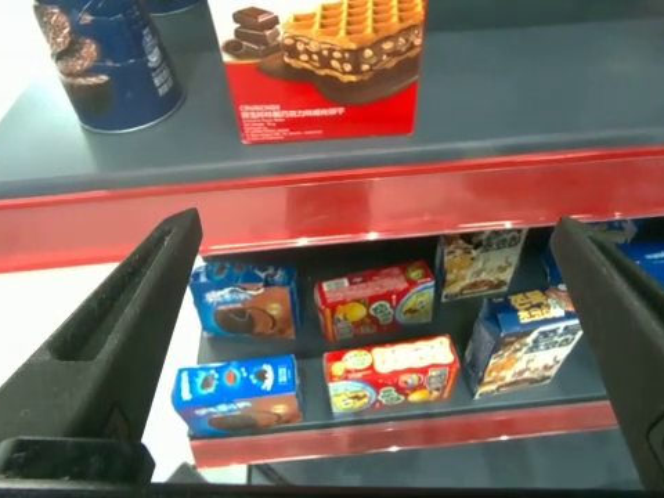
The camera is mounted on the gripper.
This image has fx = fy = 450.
Estimate how far the spot at (x=563, y=115) lies from the spot at (x=493, y=426) in the physical scene. In millimeters, please. Answer in JSON. -> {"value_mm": 416}
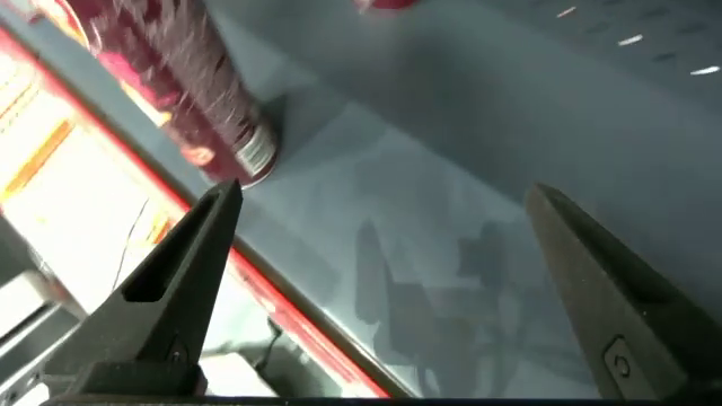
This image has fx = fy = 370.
Estimate how far the spot at (x=332, y=58) lies from the spot at (x=675, y=82) in the physical scene. In millimeters, please. Answer in JSON. -> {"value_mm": 284}
